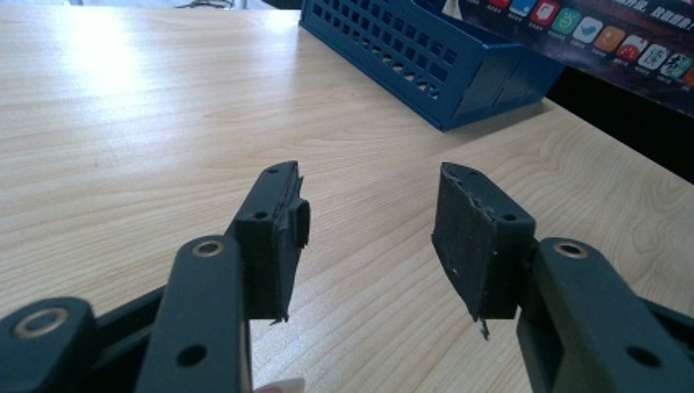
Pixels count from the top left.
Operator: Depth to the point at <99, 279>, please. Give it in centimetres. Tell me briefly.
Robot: I'd say 16.5 cm.
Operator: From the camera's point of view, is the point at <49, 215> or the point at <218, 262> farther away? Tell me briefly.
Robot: The more distant is the point at <49, 215>.
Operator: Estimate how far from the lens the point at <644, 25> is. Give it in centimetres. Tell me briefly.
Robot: Estimated at 21.1 cm.
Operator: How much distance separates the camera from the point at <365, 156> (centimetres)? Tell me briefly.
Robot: Approximately 29.3 cm.
